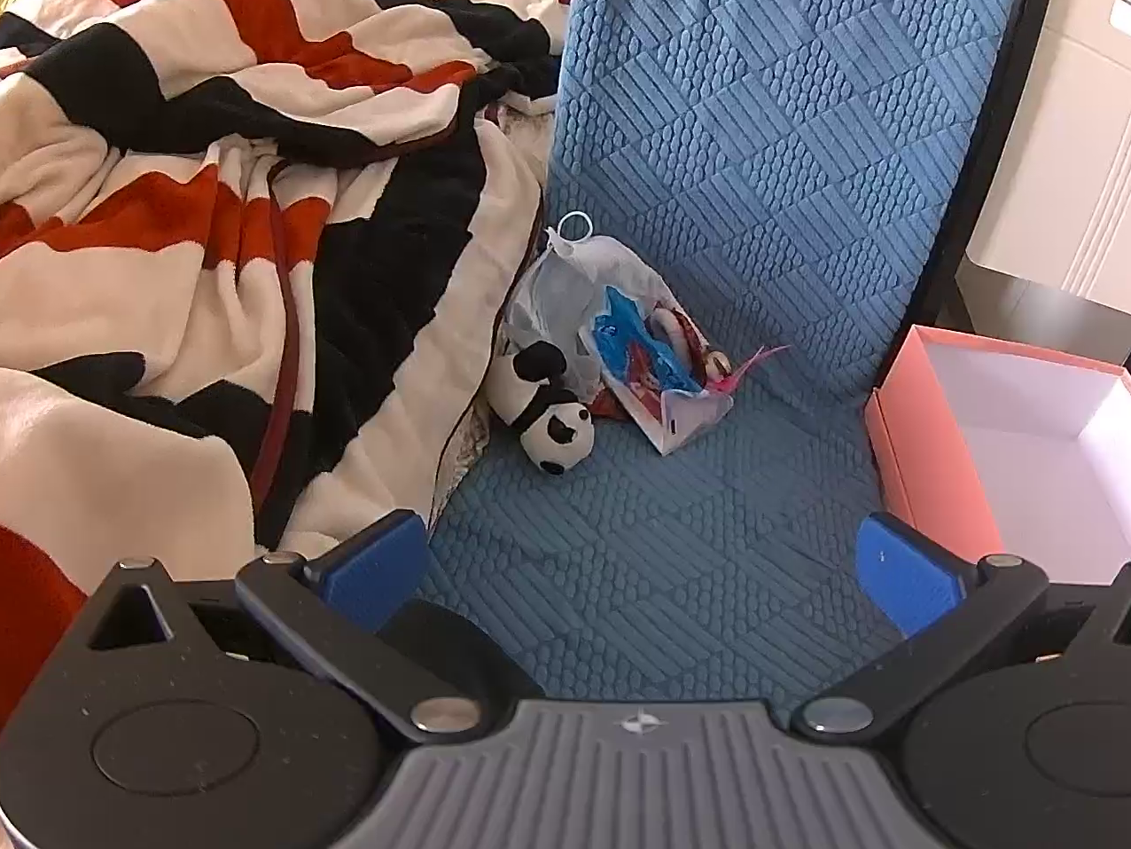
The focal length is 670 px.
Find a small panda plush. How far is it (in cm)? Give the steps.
Position in the image: (528, 396)
Opposite edges: (513, 351), (566, 469)
Apparent span = sqrt((566 - 513)**2 + (469 - 351)**2) = 129 px
Physical span ~ 10.3 cm
Distance = focal length * physical span / apparent span = 670 * 10.3 / 129 = 53.5 cm
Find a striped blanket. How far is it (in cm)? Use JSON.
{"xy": [237, 208], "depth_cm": 40.2}
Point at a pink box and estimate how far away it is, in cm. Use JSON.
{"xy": [1035, 452], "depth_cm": 66.2}
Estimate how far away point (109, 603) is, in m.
0.067
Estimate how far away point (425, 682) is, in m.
0.065
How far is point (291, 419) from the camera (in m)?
0.317
